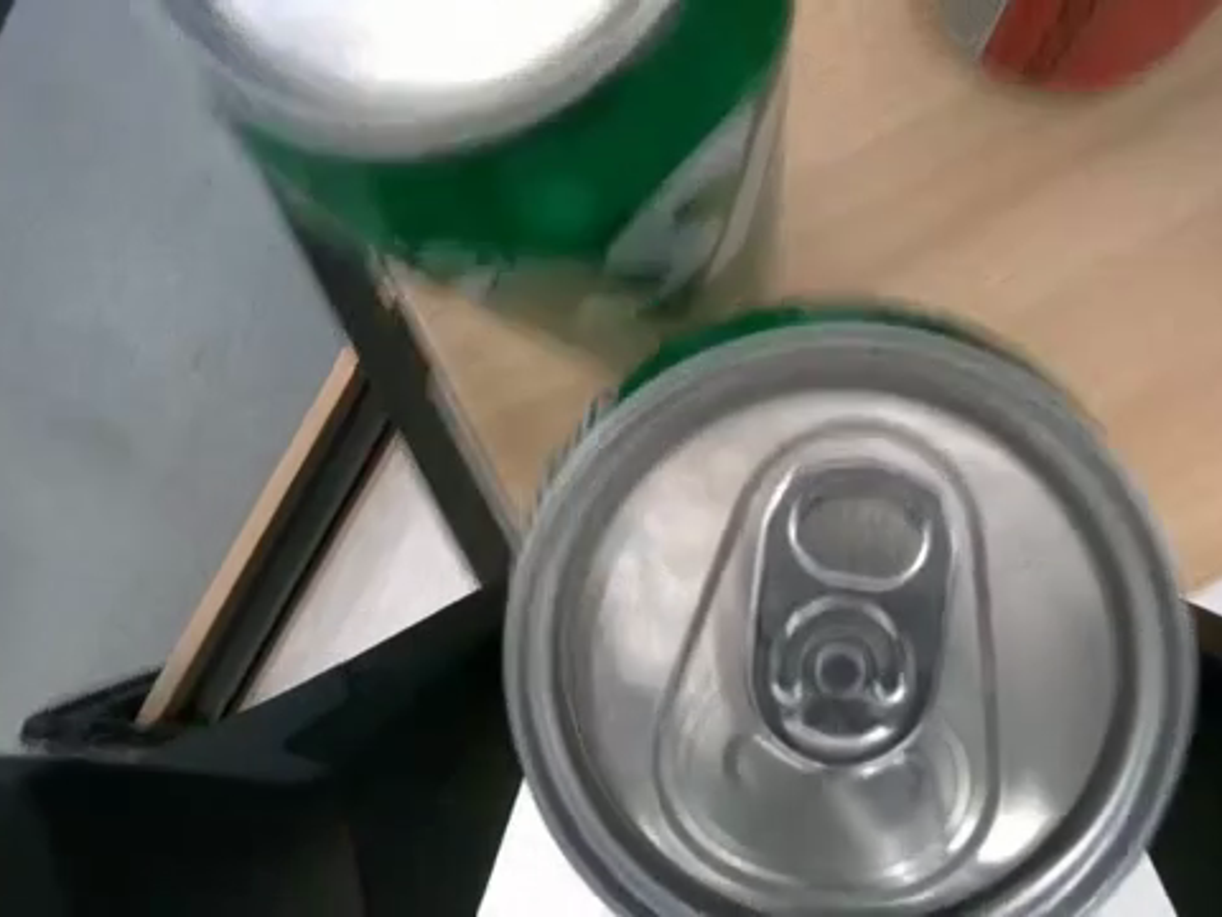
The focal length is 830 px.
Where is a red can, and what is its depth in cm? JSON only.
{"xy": [1075, 47], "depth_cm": 15.7}
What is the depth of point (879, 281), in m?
0.186
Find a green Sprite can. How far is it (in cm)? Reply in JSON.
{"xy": [849, 650], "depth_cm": 8.1}
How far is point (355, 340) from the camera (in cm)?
16.2
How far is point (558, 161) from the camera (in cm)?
7.6
